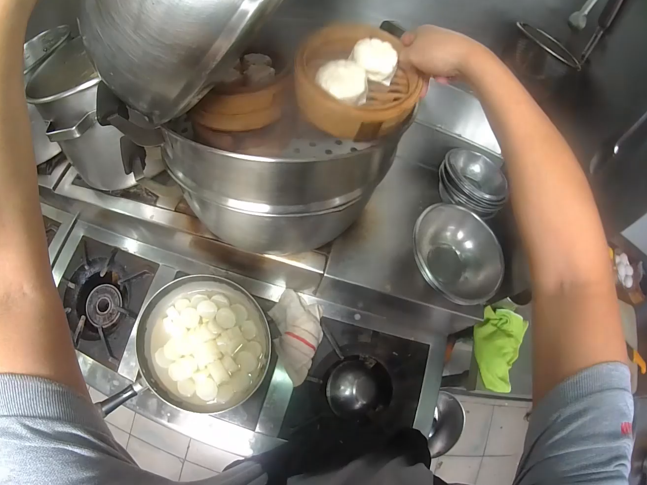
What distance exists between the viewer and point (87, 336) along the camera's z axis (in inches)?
23.36

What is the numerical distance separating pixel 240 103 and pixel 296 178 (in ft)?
0.484

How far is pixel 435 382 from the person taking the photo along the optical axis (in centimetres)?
65.1

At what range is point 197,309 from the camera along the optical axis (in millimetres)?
616

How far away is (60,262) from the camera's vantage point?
651mm

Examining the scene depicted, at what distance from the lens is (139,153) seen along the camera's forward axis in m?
0.383

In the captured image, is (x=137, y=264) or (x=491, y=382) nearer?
(x=491, y=382)

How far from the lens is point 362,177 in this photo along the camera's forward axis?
470 millimetres

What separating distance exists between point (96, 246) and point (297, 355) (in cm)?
63.5

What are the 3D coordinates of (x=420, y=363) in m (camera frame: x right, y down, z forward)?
(0.240, 0.291, 0.674)

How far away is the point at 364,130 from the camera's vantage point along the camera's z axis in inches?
13.59

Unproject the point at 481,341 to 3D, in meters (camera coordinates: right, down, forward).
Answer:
(0.352, 0.211, 0.577)

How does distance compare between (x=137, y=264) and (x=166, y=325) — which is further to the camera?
(x=137, y=264)

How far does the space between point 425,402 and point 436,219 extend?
431mm

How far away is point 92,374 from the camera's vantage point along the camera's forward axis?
543mm

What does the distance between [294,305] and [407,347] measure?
0.298 metres

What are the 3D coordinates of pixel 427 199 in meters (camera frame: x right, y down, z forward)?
(0.262, -0.111, 0.732)

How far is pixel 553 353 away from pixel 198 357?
618 mm

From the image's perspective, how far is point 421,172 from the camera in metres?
0.758

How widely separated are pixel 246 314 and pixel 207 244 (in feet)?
0.717
